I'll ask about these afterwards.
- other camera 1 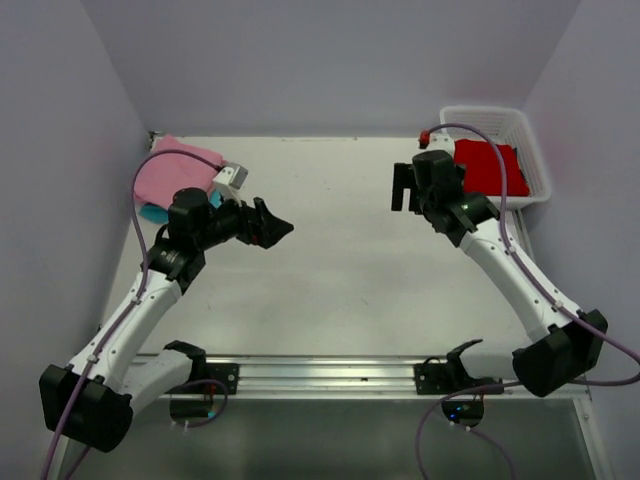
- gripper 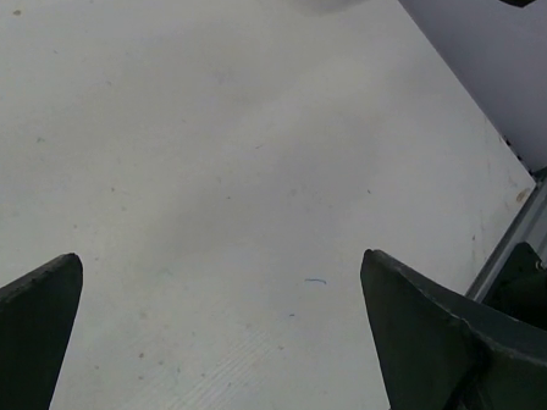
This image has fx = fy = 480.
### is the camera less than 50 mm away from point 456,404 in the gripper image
nope

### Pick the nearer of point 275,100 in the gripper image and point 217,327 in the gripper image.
point 217,327 in the gripper image

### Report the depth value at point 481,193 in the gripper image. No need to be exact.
approximately 651 mm

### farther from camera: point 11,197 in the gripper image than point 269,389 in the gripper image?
nope

